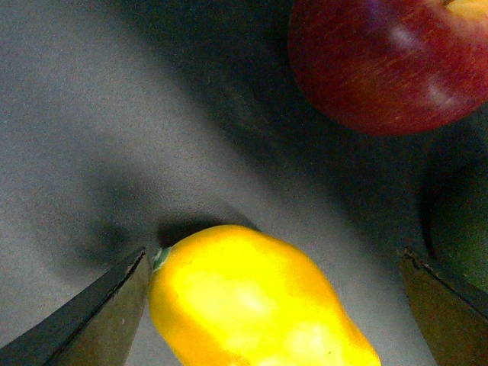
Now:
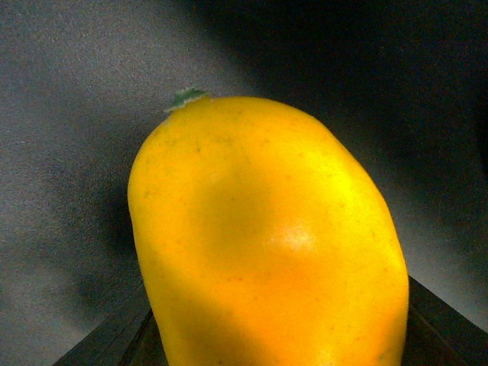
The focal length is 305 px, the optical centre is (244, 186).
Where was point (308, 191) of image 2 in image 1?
[308, 268]
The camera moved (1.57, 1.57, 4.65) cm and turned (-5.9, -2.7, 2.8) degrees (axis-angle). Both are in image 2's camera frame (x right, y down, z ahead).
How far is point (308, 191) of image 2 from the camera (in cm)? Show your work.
Match in image 1: (308, 268)
Lens distortion: small
Corrected for the turn = (308, 268) rotated by (5.9, 2.7, -2.8) degrees = (325, 232)
Shift in y = 232 - 191 = 41 px
Pixels from centre = 232 - 186 = 46 px
Depth = (focal length × move down - pixels from centre × move ahead) / shift = (305 × 1.57 - 46 × 4.65) / 41 = (478.85 - 213.9) / 41 = 264.95 / 41 = 6.5 cm
